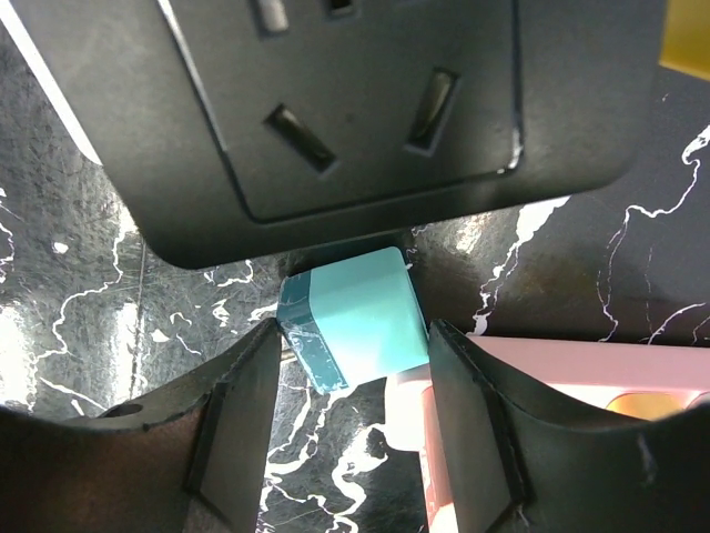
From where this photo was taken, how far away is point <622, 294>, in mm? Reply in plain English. Roughly 170 millimetres from the viewpoint.
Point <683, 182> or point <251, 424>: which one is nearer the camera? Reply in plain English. Pretty sure it's point <251, 424>.
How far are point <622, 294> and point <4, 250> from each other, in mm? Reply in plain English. Looks like 231 millimetres.
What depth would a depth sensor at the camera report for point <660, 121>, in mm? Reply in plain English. Roughly 133 millimetres.
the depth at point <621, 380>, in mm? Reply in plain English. The depth is 160 millimetres.
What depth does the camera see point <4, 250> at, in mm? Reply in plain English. 153 millimetres.
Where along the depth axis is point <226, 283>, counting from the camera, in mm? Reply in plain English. It's roughly 163 millimetres from the lens.
